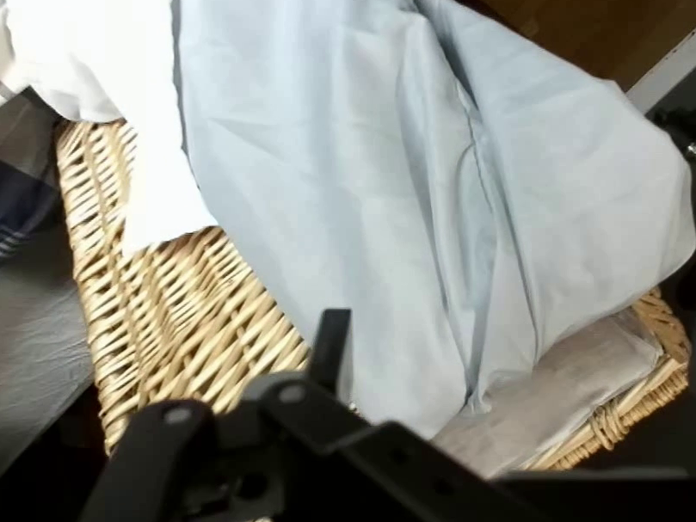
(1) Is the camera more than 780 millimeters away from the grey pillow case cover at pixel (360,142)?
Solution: nope
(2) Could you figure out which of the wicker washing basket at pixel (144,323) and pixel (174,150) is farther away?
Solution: The wicker washing basket at pixel (144,323) is farther.
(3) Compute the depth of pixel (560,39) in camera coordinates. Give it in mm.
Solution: Looks like 1773 millimeters.
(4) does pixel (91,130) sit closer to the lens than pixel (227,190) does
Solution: nope
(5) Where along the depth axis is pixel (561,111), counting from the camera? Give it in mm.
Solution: That's 294 millimeters.
